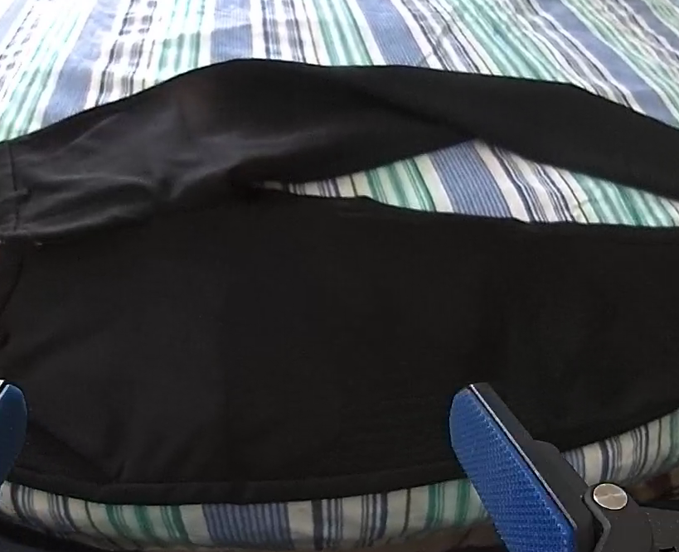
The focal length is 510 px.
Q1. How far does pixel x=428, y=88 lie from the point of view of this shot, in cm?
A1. Estimated at 47.0 centimeters.

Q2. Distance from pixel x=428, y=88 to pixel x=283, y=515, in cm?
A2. roughly 39.2 centimeters

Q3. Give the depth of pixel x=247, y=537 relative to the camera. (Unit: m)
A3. Roughly 0.290 meters from the viewpoint.

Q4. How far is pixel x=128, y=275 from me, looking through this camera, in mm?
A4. Maybe 354 millimeters.

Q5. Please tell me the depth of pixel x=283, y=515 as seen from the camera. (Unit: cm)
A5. Roughly 28.9 centimeters from the viewpoint.

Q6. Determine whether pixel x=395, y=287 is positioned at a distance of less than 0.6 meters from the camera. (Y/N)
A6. Y

